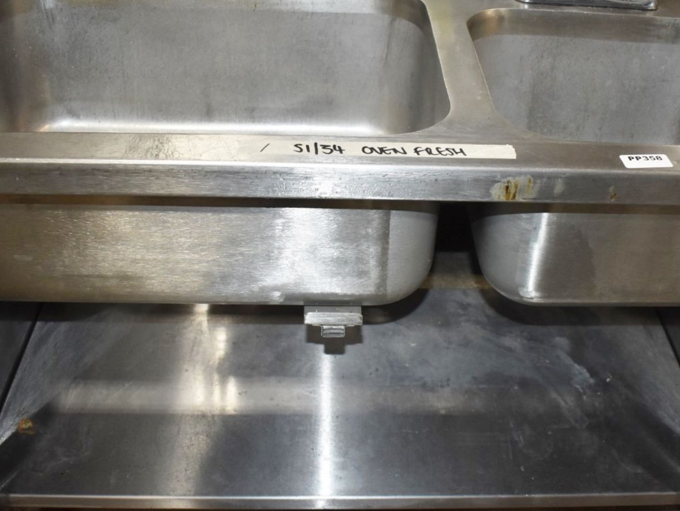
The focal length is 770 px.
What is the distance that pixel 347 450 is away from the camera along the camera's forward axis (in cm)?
138

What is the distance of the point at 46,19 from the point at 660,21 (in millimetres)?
1026

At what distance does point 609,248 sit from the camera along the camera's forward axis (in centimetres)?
99

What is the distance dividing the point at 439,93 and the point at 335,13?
13.5 inches

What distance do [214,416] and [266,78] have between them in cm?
62

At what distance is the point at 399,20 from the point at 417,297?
25.3 inches

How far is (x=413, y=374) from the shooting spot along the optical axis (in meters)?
1.54

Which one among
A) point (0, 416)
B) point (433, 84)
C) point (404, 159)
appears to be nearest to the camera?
point (404, 159)

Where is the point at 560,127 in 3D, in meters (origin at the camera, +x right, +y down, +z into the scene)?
(0.41, -0.23, 1.40)

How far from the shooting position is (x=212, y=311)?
5.54 feet

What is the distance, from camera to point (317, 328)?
1.58 meters

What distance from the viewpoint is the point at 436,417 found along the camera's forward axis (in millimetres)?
1445

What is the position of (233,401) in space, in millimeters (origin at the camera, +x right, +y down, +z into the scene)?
(-199, 275, 1477)

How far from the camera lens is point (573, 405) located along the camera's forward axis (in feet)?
4.83

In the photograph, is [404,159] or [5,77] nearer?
[404,159]

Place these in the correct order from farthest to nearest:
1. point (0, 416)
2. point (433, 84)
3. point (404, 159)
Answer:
point (0, 416)
point (433, 84)
point (404, 159)

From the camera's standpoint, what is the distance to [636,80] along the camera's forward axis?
1331 mm

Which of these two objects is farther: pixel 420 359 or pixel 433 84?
pixel 420 359

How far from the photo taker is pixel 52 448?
136cm

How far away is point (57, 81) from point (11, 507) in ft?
2.35

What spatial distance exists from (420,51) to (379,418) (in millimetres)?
667

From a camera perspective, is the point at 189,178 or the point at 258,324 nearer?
the point at 189,178

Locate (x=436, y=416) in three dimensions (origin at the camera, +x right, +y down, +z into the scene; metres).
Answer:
(0.18, 0.30, 1.45)
